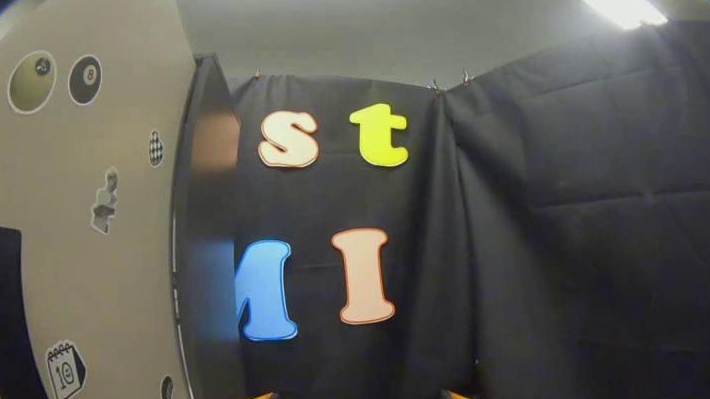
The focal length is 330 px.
Camera distance of the surface at (580, 320)? (in inches)
20.1
the surface at (435, 172) further than 80 inches from cam
Yes or no?
no
i need the depth for the surface at (493, 360)
(in inches)
25.5
From the camera, how far is the surface at (366, 98)? (in inches)
41.1
Give me the range from the camera to the surface at (532, 284). (in inches)
25.0
Find the depth of the surface at (578, 353). (in inches)
19.1
What depth does the camera see the surface at (189, 124) at? (in inches)
14.7
Distance, the surface at (532, 284) to the surface at (493, 360)? (in inches)
9.6
